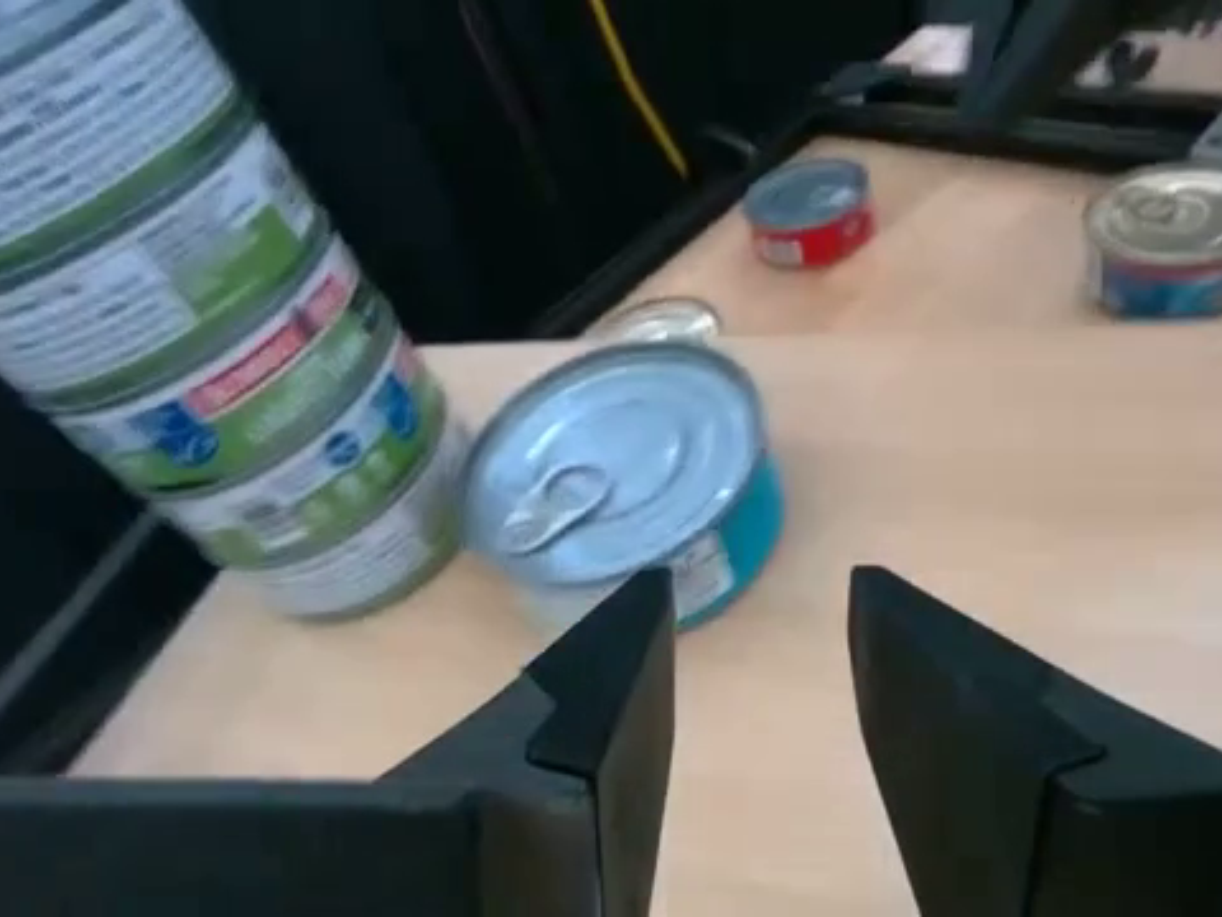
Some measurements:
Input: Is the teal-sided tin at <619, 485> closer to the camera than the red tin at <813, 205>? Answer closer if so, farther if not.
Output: closer
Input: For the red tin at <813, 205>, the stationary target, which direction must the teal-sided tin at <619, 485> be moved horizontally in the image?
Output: right
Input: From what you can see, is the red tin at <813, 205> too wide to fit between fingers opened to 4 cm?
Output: yep
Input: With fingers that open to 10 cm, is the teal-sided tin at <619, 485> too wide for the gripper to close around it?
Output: nope
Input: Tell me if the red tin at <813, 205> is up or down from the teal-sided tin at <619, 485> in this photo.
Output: up
